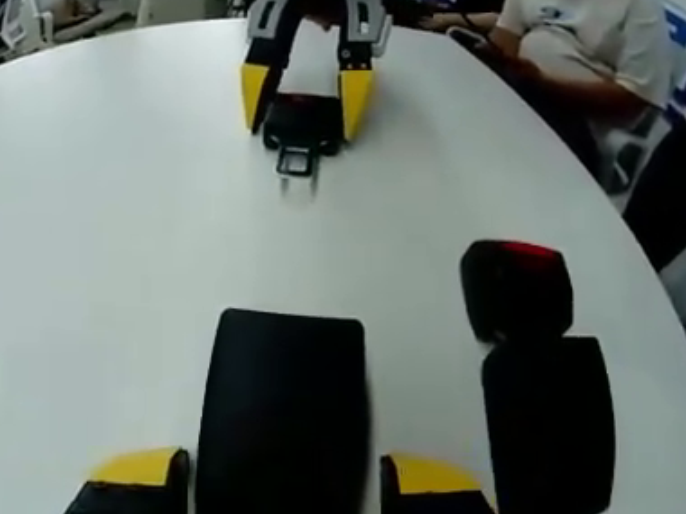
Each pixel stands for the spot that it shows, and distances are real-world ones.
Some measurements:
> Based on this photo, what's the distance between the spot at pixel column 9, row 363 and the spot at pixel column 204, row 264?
106 millimeters
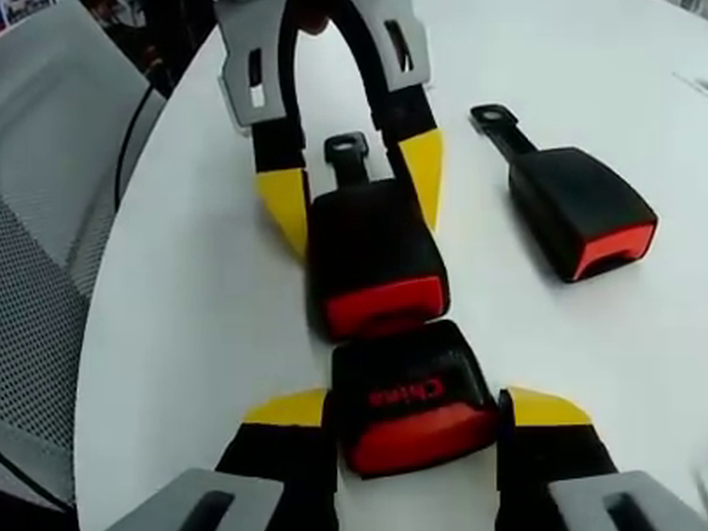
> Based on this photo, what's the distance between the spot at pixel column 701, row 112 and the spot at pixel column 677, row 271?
242 millimeters
